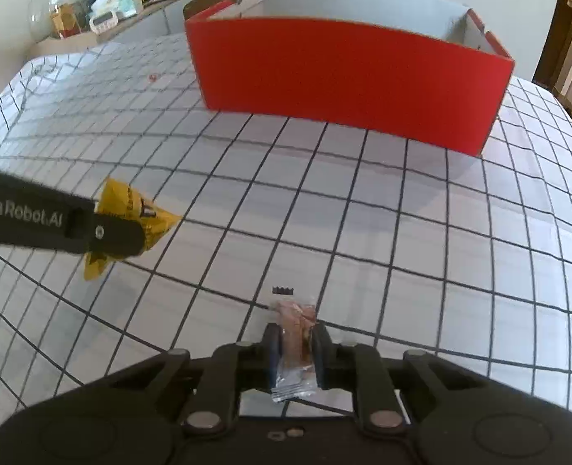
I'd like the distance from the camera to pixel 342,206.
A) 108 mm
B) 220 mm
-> B
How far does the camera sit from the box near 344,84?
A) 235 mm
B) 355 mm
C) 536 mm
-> A
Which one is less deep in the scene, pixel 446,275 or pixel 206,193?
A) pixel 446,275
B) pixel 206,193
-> A
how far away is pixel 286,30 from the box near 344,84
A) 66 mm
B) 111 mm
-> A
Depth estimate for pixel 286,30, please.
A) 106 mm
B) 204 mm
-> B
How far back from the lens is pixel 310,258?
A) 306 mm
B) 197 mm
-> B
